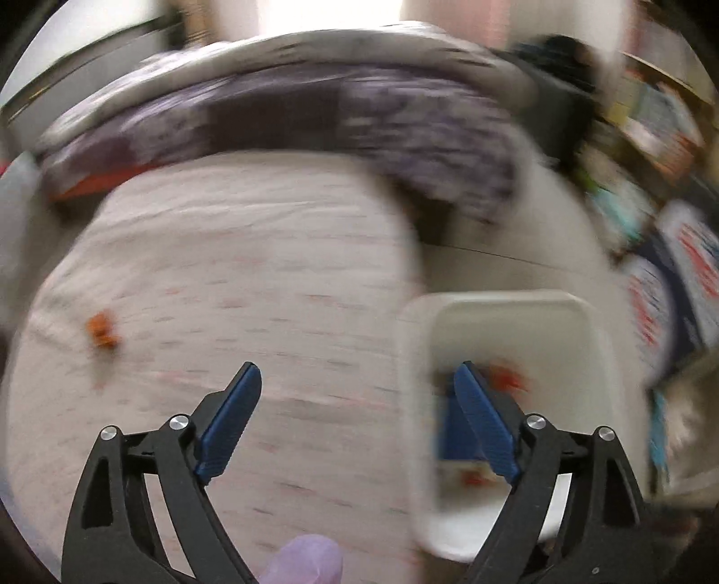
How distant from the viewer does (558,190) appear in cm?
79.8

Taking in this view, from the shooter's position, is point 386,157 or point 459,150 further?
point 386,157

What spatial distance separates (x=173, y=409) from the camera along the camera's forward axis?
0.172 metres

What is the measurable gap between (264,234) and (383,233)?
0.118 m

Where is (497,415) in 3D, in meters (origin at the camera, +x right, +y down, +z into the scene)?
(0.044, 0.039, 0.075)

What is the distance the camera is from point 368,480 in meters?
0.152

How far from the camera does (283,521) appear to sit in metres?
0.135

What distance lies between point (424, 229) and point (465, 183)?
0.208m

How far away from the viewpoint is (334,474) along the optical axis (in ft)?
0.509

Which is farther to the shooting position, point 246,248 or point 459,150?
point 459,150

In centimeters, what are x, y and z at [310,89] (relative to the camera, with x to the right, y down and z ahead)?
(-7.3, -30.7, 33.0)

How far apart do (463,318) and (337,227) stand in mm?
149

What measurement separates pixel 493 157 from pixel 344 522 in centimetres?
46.8

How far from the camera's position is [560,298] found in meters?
0.230

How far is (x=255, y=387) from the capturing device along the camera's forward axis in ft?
0.344

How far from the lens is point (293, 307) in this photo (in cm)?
22.1

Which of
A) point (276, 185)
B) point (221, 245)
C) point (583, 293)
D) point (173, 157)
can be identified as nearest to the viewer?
point (221, 245)

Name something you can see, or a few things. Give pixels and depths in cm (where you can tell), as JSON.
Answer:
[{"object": "bin", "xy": [598, 342]}, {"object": "white patterned sheet", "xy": [247, 270], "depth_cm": 24.1}]
